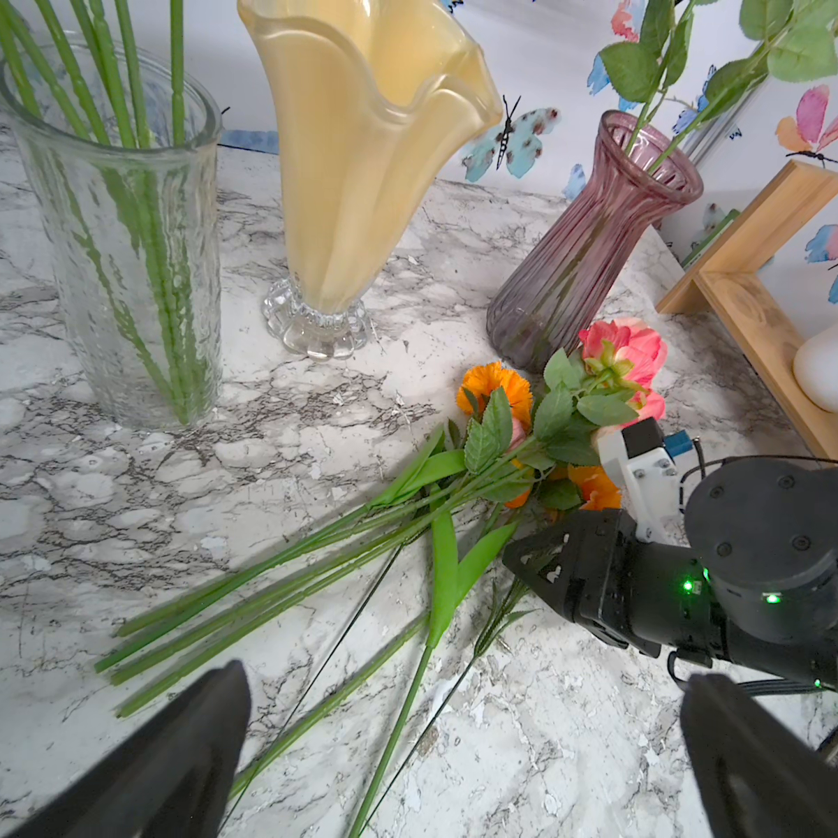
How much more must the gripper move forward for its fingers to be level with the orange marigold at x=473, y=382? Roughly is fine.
Approx. 34 centimeters.

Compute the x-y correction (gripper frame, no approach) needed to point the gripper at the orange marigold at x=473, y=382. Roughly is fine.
1 centimeter right / 7 centimeters down.

